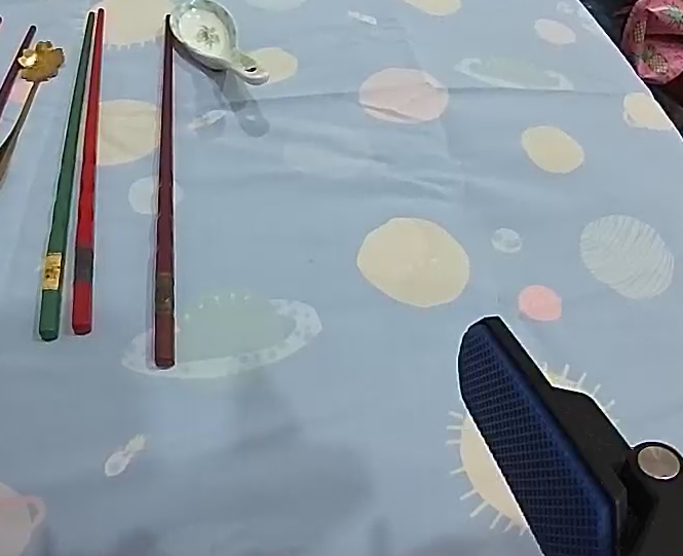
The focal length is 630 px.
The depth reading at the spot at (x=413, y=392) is 23.6 cm.
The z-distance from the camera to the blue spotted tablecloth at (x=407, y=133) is 31.7 cm.
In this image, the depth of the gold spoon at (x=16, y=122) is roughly 30.0 cm.
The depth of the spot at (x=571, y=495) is 8.3 cm.
